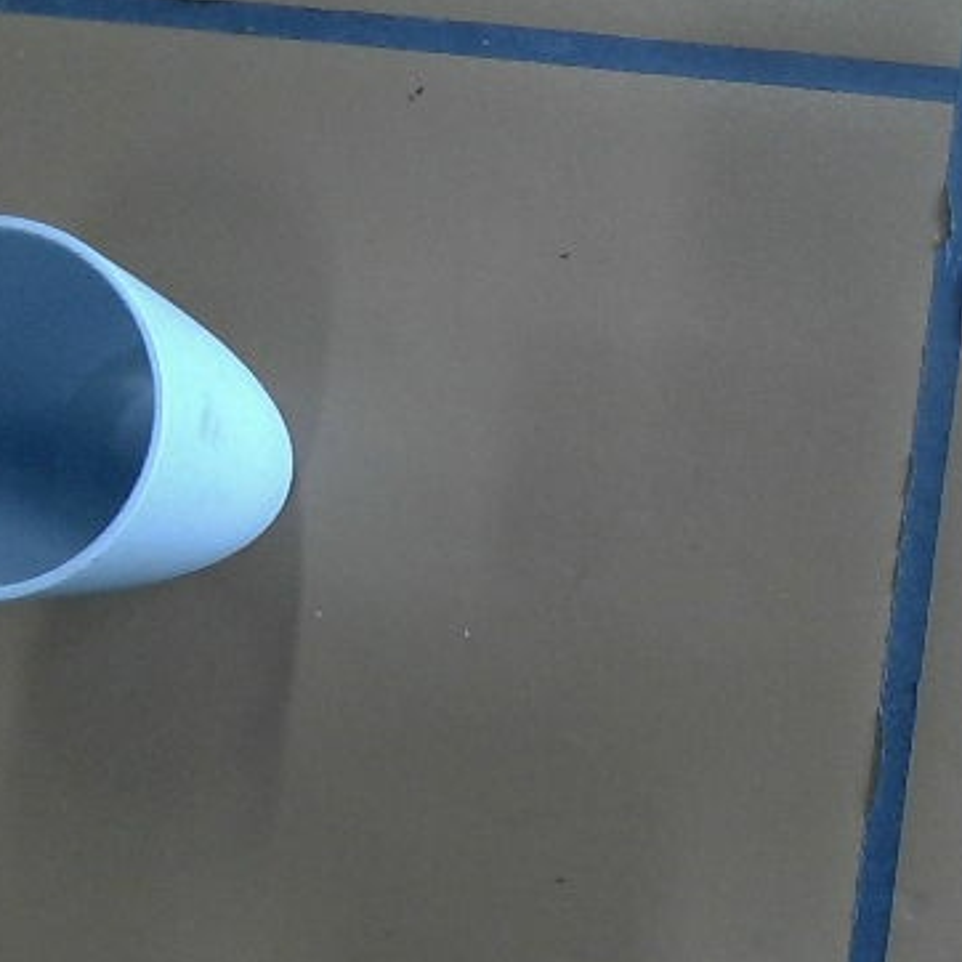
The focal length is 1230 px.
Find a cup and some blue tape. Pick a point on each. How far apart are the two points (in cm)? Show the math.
Cup: pixel (33, 431), depth ≈ 32.8 cm
Blue tape: pixel (357, 27), depth ≈ 35.7 cm
Offset across the image ≈ 14.4 cm
Depth offset = 35.7 - 32.8 = 2.9 cm
Total distance = √(offset across the image² + depth offset²) = √(14.4² + 2.9²) = 14.7 cm
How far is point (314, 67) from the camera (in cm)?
35.8
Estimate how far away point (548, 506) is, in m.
0.348
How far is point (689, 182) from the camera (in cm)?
34.9
